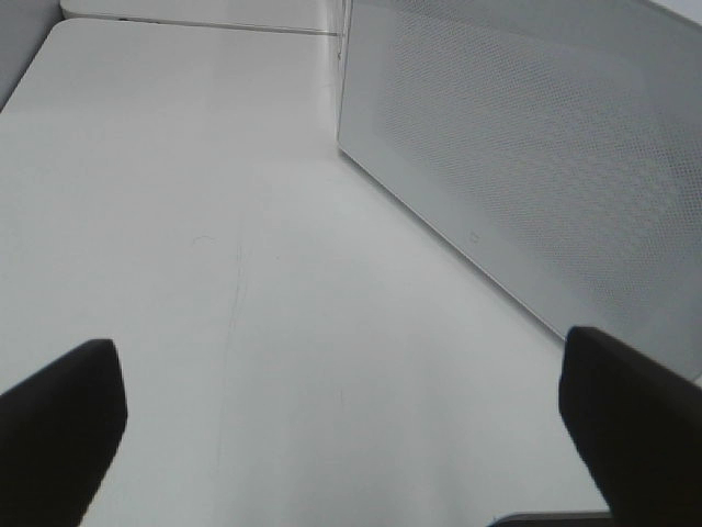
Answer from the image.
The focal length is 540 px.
### distance camera pixel 111,165
Measure in centimetres.
52.1

### Say the depth of pixel 184,136. Measure in centimetres.
55.6

### At what distance from the camera does pixel 40,388 appear? Measure in centimetres.
9.4

### Find which of pixel 381,123 and pixel 268,336 lies farther from the camera.
pixel 381,123

### How far would I have to move to get from pixel 40,388 to pixel 111,165 in a straight line? Measure in centimetres.
47.1

